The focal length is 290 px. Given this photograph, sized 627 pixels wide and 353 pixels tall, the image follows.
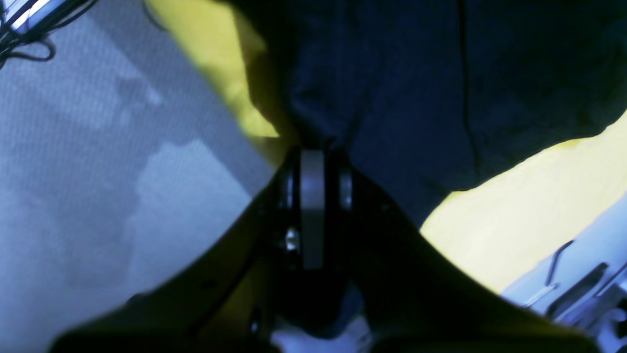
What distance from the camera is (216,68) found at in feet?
0.346

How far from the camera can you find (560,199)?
0.910ft

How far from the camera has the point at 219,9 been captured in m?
0.100

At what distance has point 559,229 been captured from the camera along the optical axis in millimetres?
329

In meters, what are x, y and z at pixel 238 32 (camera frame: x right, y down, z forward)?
(-0.026, -0.049, 0.101)

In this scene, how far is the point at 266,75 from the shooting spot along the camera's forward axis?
0.361 feet

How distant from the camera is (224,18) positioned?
0.329ft

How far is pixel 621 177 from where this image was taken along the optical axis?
1.068ft

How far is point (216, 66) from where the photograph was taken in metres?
0.105

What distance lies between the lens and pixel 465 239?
24.2 centimetres
